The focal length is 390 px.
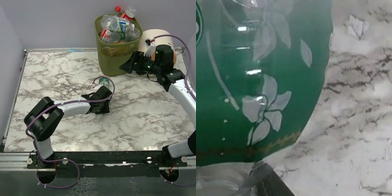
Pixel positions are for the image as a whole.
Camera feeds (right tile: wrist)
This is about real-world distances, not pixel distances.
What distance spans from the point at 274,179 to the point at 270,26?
0.206ft

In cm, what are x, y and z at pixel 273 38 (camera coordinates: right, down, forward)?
(-0.4, -1.2, 7.7)

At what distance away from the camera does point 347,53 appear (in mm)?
167

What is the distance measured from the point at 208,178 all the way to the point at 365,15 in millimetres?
103

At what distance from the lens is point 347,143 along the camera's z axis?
0.599 feet

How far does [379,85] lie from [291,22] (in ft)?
0.356

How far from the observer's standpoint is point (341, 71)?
0.552ft

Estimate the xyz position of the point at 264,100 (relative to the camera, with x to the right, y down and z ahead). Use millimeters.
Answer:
(-6, 1, 80)

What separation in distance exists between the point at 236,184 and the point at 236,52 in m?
0.038

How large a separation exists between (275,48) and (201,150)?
0.088ft

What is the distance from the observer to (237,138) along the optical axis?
0.268ft

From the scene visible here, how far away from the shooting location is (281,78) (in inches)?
3.18

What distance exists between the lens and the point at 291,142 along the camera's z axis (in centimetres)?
9.4

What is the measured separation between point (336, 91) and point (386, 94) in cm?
2.7

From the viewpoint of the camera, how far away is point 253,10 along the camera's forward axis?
0.244 ft

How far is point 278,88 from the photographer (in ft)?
0.266

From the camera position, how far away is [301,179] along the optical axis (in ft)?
0.580

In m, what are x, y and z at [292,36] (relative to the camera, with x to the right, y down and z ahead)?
(-0.001, -0.012, 0.080)
